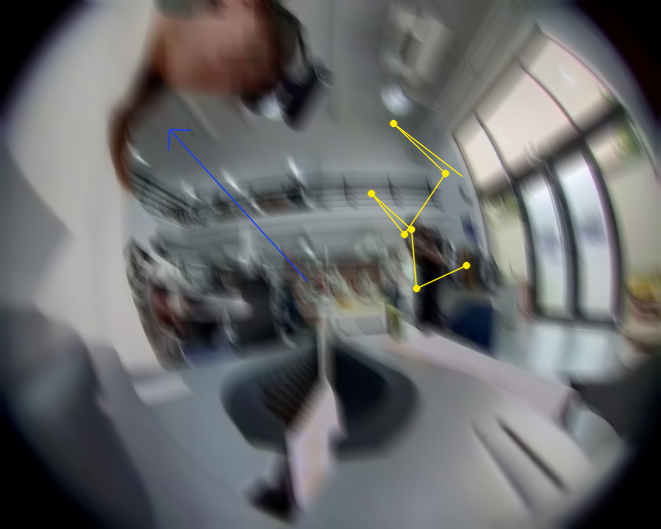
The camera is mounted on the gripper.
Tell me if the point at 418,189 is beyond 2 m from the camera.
Yes
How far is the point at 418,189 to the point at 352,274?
4.86 m
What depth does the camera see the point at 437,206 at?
3.66 m
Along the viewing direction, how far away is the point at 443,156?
3.34 m
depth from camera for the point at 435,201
3.98 m
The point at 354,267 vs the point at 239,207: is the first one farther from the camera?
Yes
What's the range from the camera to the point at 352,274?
7.75 m
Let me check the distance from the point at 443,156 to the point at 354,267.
5.84 m
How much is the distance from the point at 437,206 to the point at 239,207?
5.82 m
